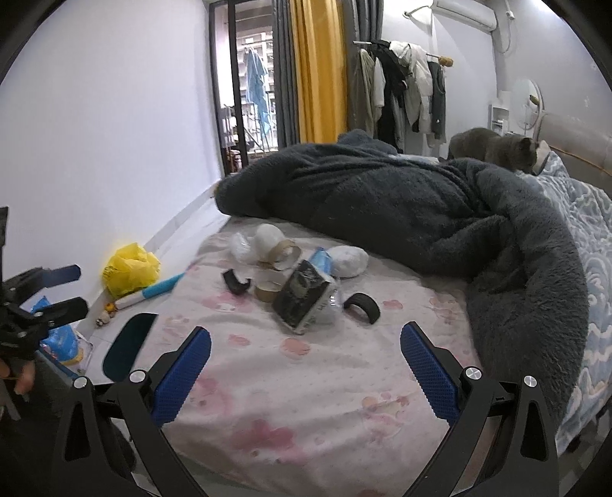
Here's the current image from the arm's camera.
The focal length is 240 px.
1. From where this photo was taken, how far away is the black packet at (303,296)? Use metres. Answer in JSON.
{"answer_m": 0.258}
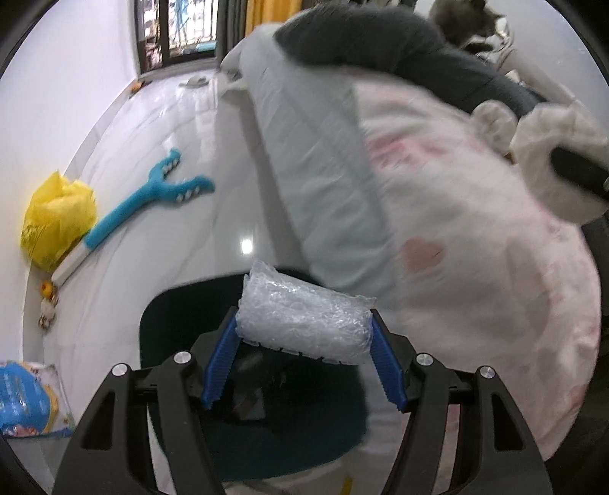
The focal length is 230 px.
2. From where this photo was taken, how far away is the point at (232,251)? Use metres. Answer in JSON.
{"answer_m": 0.568}
